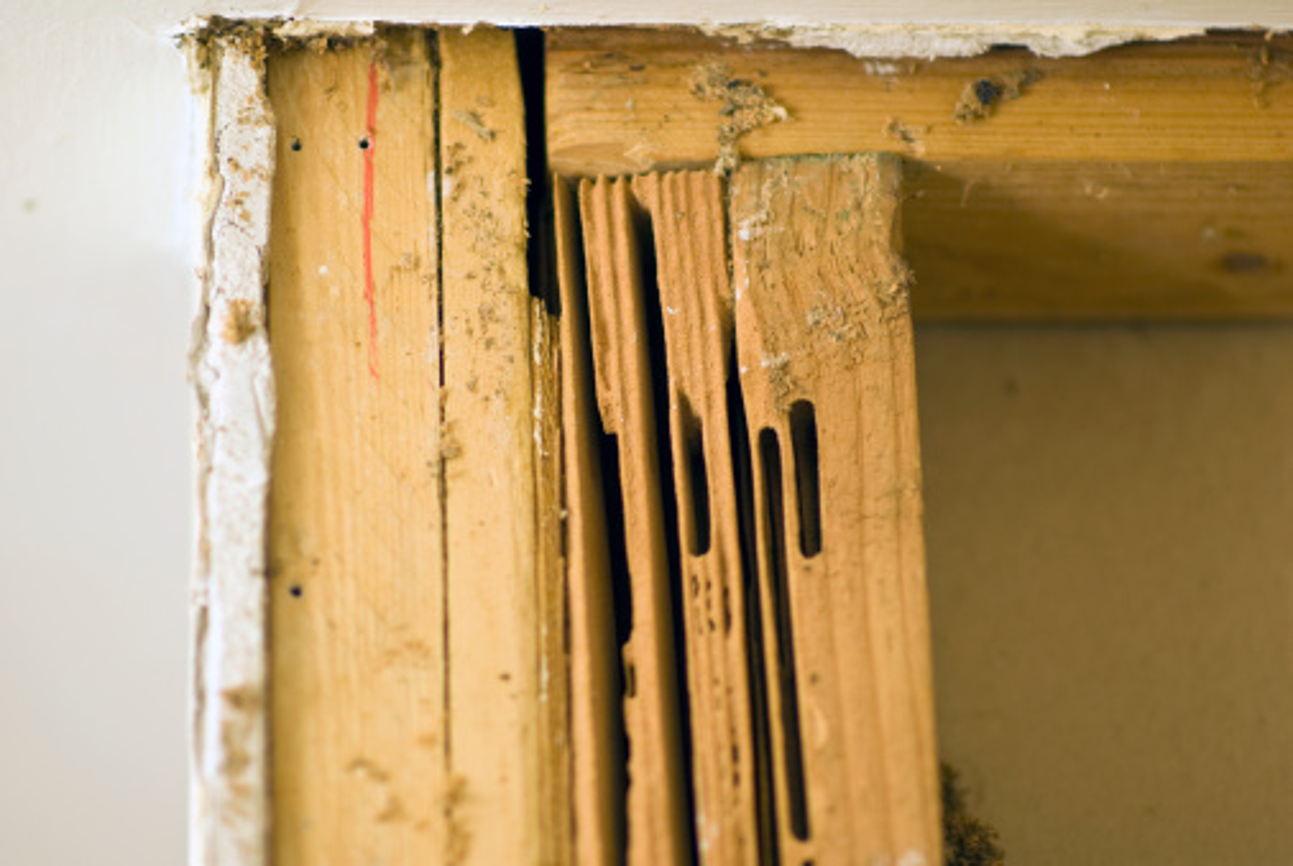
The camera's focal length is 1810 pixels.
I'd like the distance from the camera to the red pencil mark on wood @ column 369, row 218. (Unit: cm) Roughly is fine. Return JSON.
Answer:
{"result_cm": 46}
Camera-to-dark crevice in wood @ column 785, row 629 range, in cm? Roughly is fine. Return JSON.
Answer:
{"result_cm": 44}
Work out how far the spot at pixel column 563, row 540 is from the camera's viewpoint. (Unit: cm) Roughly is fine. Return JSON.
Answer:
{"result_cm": 45}
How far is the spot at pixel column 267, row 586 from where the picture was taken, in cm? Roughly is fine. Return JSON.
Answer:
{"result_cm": 44}
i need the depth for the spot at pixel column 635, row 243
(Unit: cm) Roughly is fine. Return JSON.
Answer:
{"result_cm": 47}
